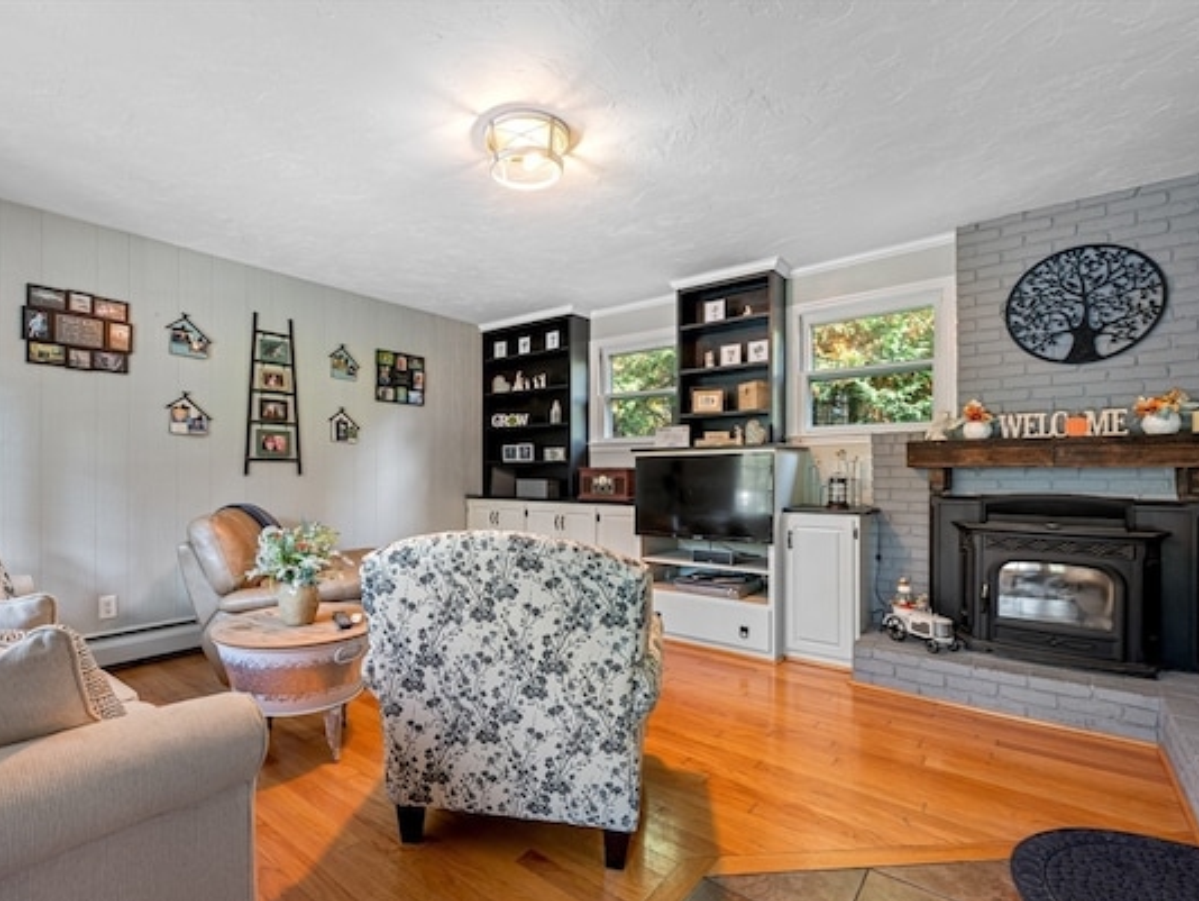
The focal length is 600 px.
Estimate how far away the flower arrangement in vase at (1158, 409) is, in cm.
272.3
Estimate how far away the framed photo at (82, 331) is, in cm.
335.8
